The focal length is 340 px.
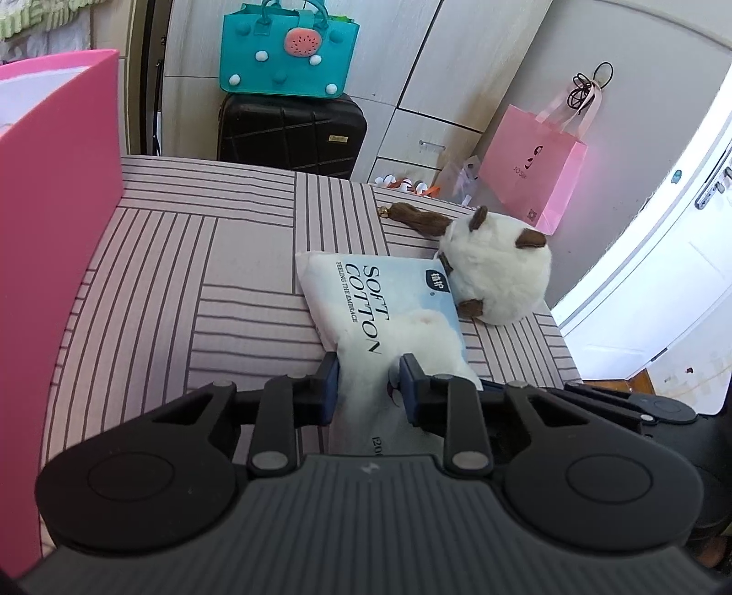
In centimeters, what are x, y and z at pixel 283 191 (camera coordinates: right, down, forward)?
(-6.8, -7.3, 26.1)

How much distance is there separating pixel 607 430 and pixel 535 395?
0.030m

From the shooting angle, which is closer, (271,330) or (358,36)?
(271,330)

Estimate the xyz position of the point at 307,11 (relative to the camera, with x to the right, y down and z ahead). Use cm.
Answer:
(-13.3, -58.7, 55.8)

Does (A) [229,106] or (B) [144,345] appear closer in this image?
(B) [144,345]

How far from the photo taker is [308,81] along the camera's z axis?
675 mm

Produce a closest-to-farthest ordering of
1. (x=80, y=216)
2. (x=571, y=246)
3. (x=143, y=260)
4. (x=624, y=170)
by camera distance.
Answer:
(x=80, y=216) → (x=143, y=260) → (x=624, y=170) → (x=571, y=246)

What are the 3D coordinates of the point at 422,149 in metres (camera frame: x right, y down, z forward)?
(0.184, -0.452, 1.092)

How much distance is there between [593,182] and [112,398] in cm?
89.4

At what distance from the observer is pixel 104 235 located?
0.172 m

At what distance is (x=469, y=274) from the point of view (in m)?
0.210

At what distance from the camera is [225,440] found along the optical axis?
2.90 inches

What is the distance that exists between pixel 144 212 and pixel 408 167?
1052 mm

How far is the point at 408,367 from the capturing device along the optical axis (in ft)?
0.435

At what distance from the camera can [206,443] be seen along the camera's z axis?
6.0 cm

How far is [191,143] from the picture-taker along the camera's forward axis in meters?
0.872

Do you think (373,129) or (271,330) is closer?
(271,330)

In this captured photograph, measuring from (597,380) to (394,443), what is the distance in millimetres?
1483

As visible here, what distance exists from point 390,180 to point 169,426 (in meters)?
1.166

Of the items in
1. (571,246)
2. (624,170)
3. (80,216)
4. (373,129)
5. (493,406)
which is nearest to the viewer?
(493,406)

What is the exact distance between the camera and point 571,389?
0.536ft

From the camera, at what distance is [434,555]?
0.035 metres

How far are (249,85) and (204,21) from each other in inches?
10.64
